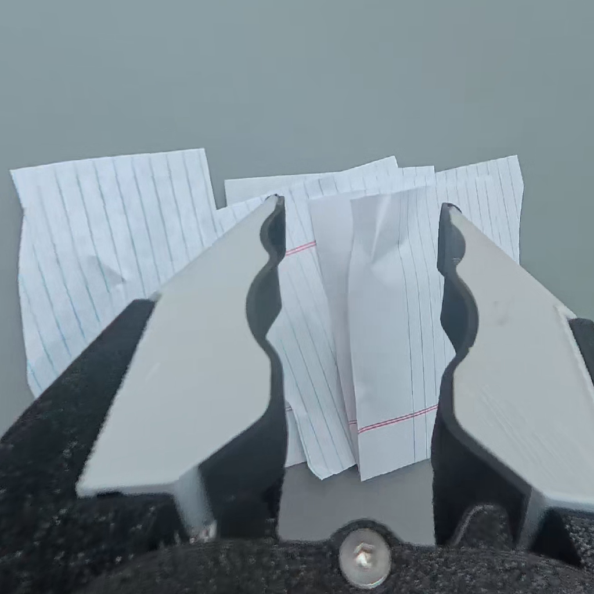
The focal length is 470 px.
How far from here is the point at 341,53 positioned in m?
0.20

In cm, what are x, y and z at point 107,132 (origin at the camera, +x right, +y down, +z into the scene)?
(-7.1, -6.6, 18.9)

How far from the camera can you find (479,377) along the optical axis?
0.251 ft

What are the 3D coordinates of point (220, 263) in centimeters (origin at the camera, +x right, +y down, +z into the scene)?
(-1.6, -0.9, 11.0)

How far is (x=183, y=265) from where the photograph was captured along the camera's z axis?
0.20 m

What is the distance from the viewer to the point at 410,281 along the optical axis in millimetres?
212

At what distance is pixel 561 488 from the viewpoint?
0.06 m

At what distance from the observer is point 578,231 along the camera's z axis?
224 mm

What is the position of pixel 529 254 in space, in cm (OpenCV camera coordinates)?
(12.0, -2.3, 22.2)

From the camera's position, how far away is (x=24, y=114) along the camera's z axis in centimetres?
18.4

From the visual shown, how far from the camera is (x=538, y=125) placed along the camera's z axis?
212 mm

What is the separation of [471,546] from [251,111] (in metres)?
0.18

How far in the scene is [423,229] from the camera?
210 millimetres
